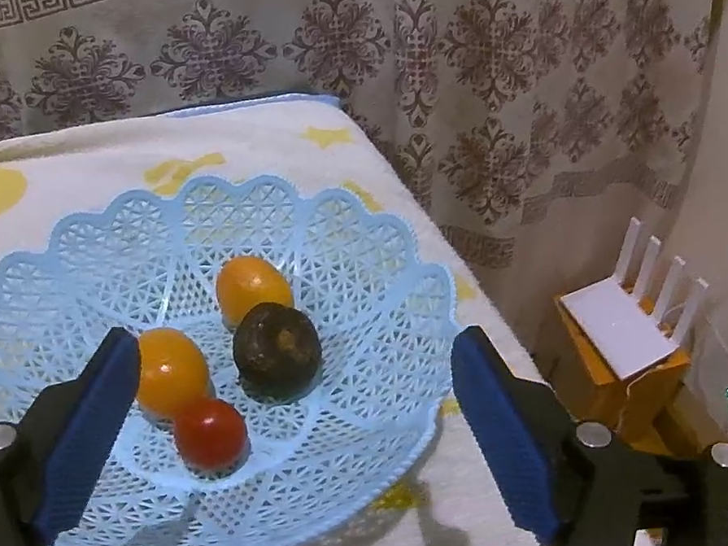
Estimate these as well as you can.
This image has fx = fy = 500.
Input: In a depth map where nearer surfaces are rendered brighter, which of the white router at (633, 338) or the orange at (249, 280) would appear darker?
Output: The white router.
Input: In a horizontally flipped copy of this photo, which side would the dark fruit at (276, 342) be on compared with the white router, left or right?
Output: Right.
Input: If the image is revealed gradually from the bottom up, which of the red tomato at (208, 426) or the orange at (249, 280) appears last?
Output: The orange.
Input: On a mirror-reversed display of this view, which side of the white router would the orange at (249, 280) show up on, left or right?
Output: Right.
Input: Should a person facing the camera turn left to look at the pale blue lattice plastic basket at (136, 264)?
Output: No.
